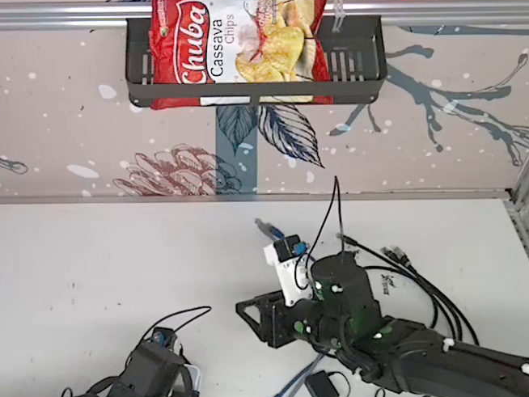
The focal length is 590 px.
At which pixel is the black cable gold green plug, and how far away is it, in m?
(389, 253), 1.142 m
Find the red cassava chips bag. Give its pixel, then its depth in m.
(197, 34), 0.907 m
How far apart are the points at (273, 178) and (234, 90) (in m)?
0.373
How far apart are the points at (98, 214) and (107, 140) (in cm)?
16.9
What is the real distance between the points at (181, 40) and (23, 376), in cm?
60.3
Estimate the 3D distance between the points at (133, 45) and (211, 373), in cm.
54.5
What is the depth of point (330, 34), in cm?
96.5
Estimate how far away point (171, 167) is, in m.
1.245
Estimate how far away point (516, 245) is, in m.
1.182
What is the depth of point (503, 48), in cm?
104.4
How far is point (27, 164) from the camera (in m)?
1.235
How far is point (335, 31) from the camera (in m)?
0.964
